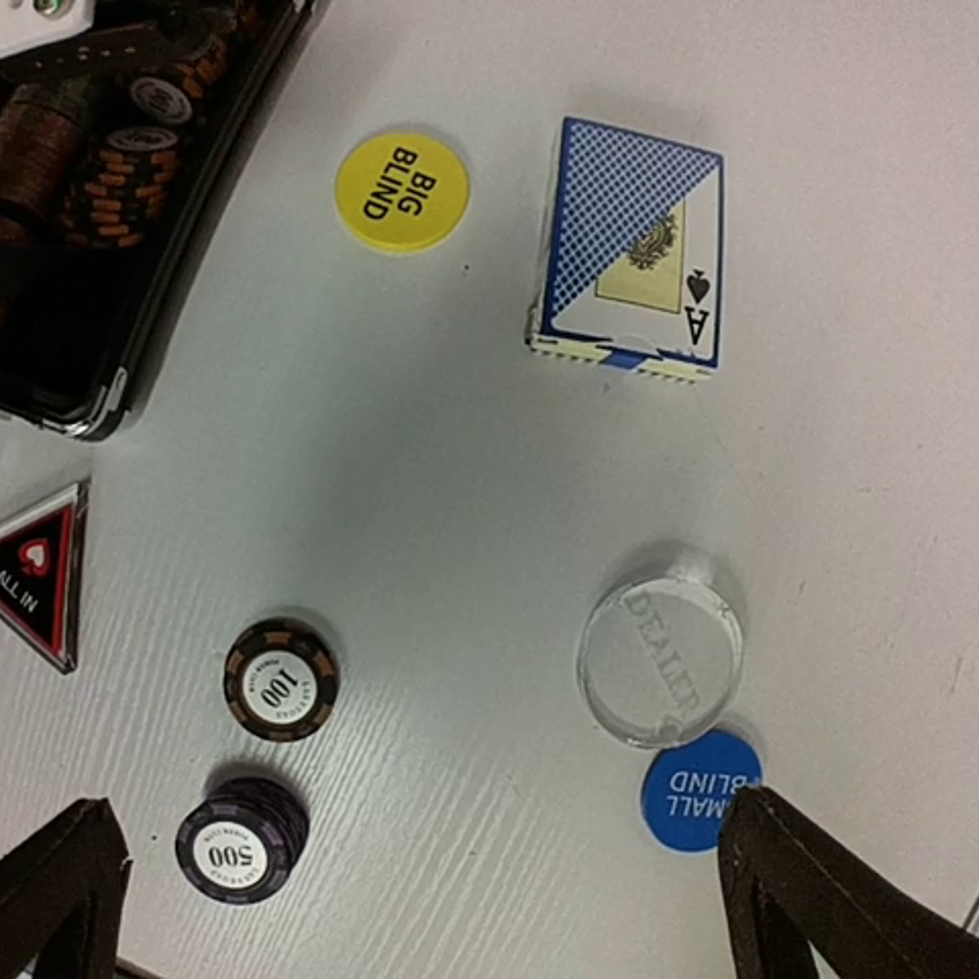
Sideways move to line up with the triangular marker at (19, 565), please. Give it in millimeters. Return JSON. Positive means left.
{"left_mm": 148}

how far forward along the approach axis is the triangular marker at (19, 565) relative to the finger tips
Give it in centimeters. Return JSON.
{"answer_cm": 13.6}

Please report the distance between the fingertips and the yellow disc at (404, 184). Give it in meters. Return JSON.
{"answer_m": 0.225}

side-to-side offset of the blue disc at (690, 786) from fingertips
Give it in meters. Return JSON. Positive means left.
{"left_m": -0.102}

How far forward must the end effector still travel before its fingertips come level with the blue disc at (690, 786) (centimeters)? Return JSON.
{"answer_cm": 10.0}

